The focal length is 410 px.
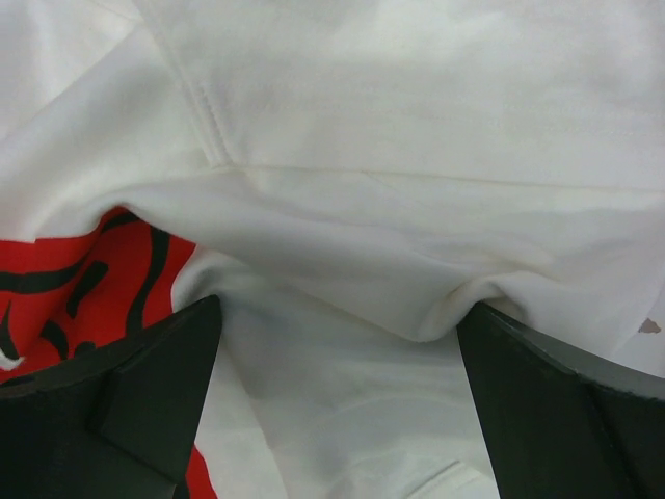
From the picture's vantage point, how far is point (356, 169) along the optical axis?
14.2 centimetres

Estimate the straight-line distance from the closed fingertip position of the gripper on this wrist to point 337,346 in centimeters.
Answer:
1.8

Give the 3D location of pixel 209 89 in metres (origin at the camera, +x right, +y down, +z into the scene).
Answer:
(-0.043, -0.055, 0.134)

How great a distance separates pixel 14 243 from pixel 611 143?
0.206m

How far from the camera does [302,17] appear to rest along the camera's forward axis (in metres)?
0.129

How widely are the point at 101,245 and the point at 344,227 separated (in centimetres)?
8.5

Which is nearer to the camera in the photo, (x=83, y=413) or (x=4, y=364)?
(x=83, y=413)

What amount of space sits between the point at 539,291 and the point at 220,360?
0.394ft

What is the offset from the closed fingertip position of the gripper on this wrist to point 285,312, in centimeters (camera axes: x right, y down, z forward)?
(-1.9, 0.3, 0.1)

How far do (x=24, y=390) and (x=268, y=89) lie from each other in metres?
0.107

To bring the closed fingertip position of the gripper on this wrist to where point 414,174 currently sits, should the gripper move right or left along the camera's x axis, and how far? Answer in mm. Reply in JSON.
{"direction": "right", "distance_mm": 27}

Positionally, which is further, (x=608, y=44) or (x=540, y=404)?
(x=608, y=44)

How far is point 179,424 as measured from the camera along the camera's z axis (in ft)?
0.362

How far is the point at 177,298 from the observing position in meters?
0.143

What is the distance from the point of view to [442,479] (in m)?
0.175

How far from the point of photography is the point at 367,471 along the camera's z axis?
0.564 feet

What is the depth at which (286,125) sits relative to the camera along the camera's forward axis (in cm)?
13.8

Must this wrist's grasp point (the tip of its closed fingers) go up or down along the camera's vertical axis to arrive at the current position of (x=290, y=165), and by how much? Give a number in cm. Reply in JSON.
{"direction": "up", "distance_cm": 4.9}

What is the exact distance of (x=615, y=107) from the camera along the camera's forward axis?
139mm

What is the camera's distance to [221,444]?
16.8cm

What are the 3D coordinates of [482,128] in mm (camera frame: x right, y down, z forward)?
(49, -44, 139)

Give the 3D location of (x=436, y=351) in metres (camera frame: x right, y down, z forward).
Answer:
(0.037, 0.037, 0.157)

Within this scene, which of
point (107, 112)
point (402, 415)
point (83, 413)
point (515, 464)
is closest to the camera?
point (83, 413)

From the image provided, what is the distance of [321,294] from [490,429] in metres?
0.068

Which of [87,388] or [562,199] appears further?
[562,199]

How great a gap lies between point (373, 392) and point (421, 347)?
0.027 m

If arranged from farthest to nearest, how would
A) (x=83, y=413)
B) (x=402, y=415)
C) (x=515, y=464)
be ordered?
(x=402, y=415)
(x=515, y=464)
(x=83, y=413)
